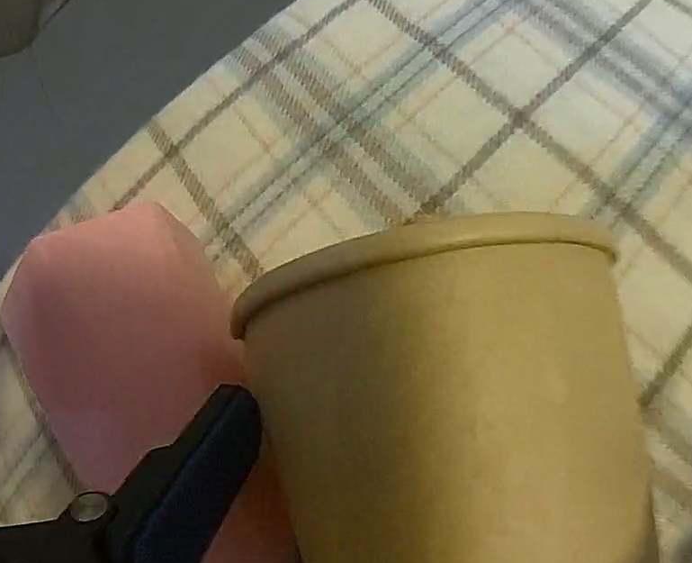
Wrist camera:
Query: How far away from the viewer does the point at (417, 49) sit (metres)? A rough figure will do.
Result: 0.20 metres.
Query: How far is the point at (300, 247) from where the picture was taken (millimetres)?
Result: 185 millimetres.
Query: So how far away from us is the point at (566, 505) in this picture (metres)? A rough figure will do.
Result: 0.08 metres.
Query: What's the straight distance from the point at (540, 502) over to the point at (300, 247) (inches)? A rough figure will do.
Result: 5 inches.
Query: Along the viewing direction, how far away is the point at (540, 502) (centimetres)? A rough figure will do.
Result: 8 centimetres.
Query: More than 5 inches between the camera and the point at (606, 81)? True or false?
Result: True.
